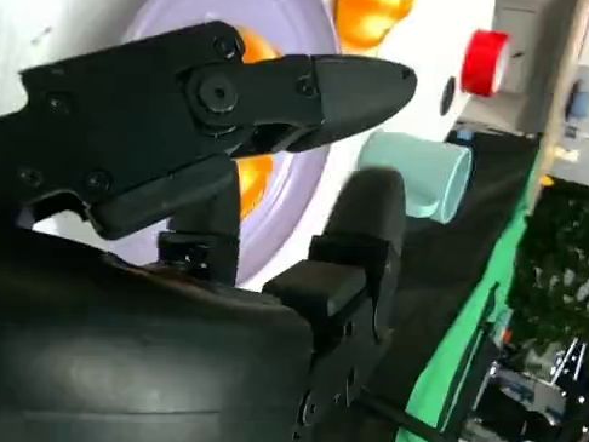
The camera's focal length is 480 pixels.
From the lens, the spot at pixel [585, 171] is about 2334 mm away.
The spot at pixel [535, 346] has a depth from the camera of 3923 mm.
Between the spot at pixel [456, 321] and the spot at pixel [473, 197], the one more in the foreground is the spot at pixel [456, 321].
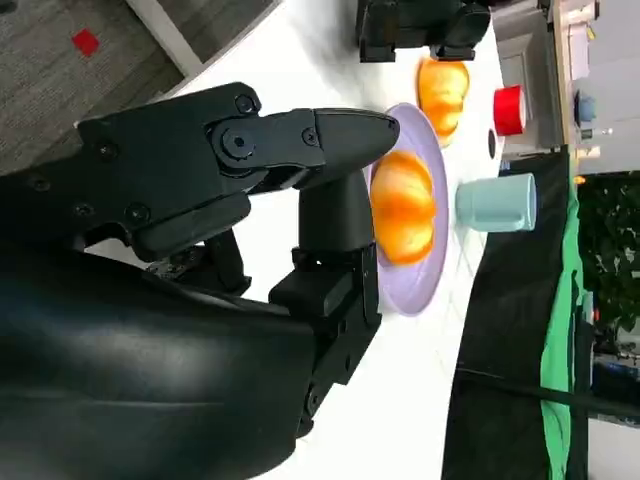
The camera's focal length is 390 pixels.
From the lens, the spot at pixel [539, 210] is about 1025 mm away.
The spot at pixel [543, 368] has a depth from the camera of 796 mm.
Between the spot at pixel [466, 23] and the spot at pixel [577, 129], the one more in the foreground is the spot at pixel [466, 23].
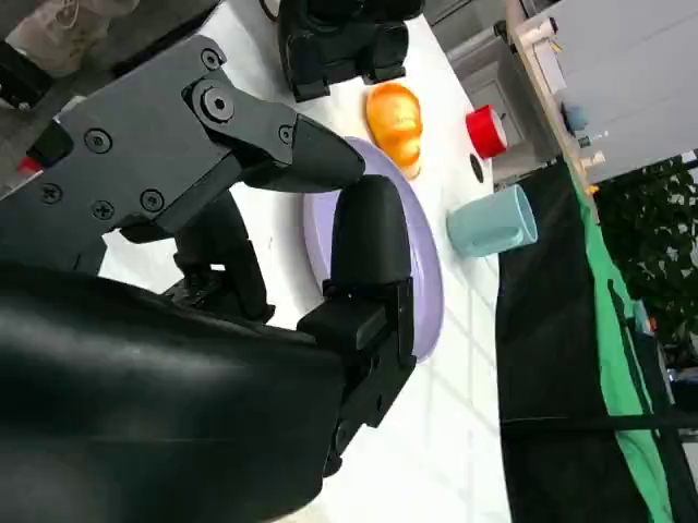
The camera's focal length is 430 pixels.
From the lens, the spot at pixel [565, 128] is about 2204 mm away.
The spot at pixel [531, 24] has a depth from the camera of 2010 mm.
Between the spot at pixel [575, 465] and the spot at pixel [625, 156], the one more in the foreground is the spot at pixel [575, 465].
